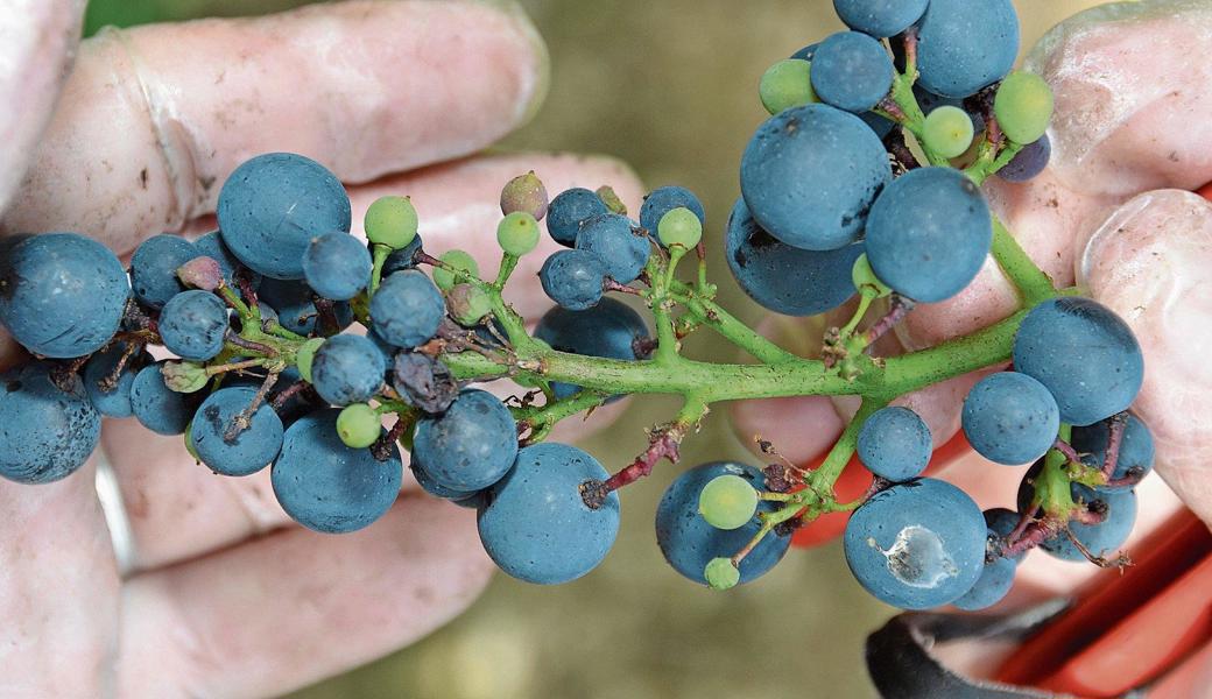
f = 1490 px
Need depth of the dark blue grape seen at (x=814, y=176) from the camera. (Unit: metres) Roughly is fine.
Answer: 0.15 m
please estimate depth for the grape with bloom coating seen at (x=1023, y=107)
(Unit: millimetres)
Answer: 153 mm
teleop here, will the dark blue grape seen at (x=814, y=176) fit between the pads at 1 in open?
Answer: Yes
